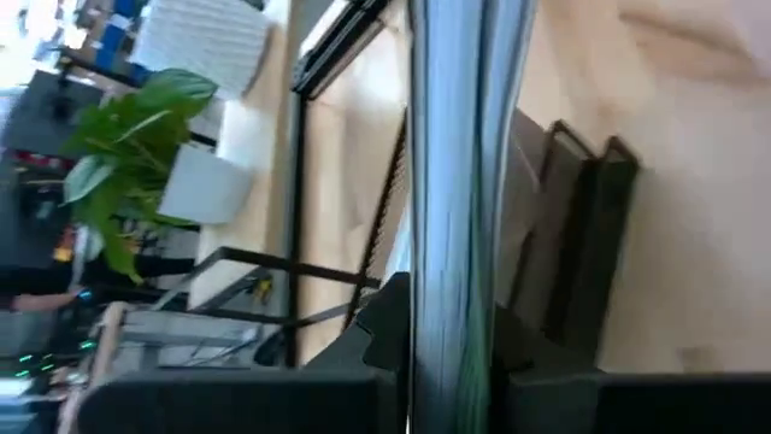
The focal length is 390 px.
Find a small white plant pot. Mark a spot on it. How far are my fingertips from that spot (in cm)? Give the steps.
Where the fingertips would meet: at (425, 289), depth ~ 11.0 cm
Small white plant pot: at (210, 185), depth ~ 37.2 cm
Forward = object depth - fingertip depth = 37.2 - 11.0 = 26.2 cm
Right of the fingertips ~ -18.1 cm
Down from the fingertips ~ -5.4 cm
Straight-line distance = sqrt(forward**2 + right**2 + down**2) = sqrt(26.2**2 + (-18.1)**2 + (-5.4)**2) = 32.3 cm
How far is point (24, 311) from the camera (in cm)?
219.2
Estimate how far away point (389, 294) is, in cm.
8.9
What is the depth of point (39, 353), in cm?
224.4
